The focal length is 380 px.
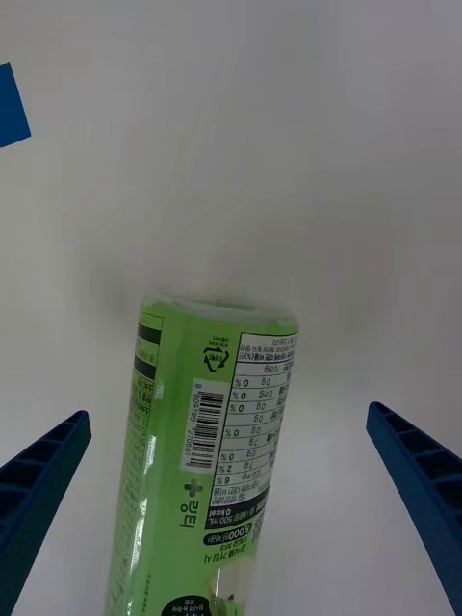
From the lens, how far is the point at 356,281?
0.567 ft

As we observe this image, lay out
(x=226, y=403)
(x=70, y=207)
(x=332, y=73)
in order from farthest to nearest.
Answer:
(x=70, y=207) > (x=332, y=73) > (x=226, y=403)

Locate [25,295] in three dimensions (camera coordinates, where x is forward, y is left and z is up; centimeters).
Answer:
(20.1, 10.8, 0.8)

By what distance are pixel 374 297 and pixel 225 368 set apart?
0.287 feet

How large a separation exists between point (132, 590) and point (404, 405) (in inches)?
5.43

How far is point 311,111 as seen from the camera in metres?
0.168

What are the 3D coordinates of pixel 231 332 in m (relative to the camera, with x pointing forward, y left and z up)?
(0.122, -0.001, -0.007)

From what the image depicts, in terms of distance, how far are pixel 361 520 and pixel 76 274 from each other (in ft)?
0.621

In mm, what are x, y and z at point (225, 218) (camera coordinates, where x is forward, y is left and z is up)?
(179, 1, 44)

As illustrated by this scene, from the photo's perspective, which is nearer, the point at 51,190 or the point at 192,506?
the point at 192,506

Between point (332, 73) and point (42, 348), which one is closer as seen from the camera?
point (332, 73)

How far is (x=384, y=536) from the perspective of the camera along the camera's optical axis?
0.185 metres

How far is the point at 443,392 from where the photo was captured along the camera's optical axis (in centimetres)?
17.2

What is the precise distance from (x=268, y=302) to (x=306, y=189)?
55 millimetres

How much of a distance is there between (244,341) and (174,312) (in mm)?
25

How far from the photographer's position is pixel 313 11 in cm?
16.3

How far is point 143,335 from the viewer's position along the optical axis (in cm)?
13.4

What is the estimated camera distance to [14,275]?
200 millimetres

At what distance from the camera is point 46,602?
0.222 metres

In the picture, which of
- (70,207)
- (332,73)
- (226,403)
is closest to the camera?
(226,403)

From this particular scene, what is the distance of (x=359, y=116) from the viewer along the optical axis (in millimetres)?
165

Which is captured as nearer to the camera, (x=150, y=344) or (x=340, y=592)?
(x=150, y=344)

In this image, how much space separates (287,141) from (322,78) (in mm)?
31
